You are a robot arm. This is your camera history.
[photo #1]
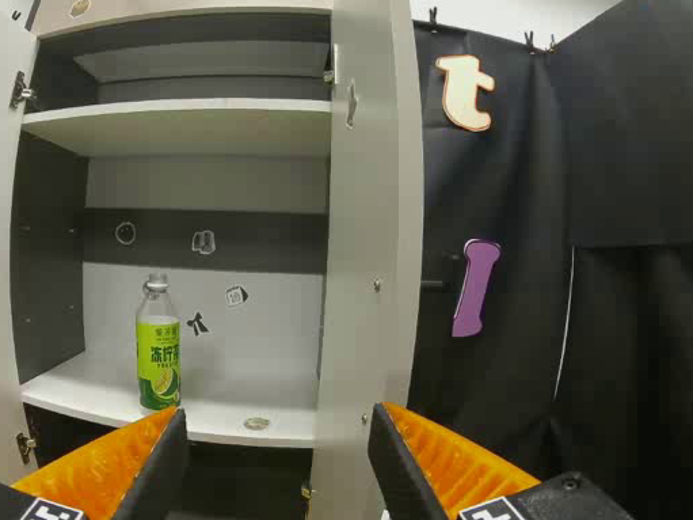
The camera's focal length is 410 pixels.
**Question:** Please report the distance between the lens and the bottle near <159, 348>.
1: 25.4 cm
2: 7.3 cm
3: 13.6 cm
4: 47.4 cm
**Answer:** 4

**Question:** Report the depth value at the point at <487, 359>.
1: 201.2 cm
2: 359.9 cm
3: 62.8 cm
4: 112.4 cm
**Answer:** 4

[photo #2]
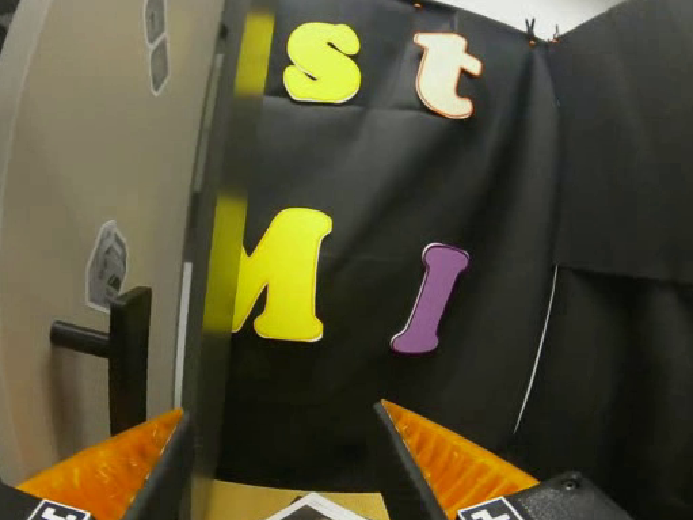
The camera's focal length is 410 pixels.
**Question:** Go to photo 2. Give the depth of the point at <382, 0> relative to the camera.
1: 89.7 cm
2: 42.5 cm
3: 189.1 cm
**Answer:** 1

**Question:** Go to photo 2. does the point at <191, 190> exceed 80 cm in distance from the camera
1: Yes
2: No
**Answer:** 2

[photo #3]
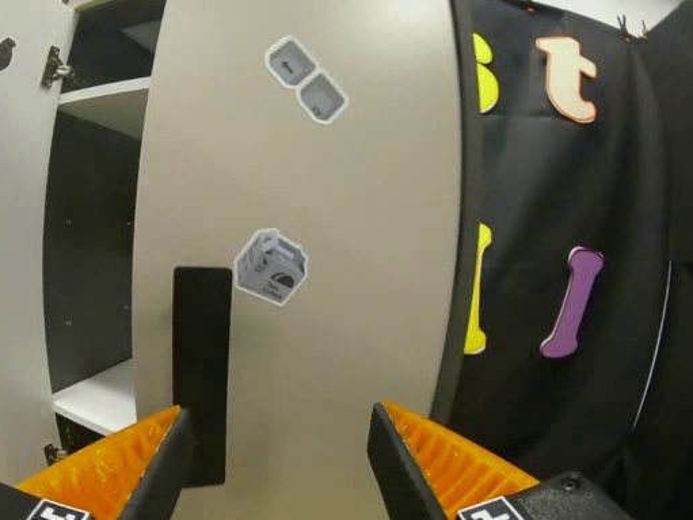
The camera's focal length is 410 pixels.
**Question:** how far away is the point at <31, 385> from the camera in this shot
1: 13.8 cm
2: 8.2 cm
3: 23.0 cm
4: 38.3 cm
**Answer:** 4

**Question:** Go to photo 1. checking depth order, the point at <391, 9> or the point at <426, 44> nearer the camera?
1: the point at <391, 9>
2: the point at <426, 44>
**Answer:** 1

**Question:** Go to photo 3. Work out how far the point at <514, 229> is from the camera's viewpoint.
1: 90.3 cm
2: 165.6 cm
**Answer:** 1

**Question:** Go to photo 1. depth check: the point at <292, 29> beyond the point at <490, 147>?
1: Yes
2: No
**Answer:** 2

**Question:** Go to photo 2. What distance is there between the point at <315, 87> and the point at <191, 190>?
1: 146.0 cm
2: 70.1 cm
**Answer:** 2

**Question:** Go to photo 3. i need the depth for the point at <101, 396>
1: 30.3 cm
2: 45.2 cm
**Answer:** 2

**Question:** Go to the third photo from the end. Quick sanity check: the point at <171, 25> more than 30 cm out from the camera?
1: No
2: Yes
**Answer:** 2

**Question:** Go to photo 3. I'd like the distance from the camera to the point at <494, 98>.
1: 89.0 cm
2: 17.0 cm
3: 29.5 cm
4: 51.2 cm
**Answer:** 1

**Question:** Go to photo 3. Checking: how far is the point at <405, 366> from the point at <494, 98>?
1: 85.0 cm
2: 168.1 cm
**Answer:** 1

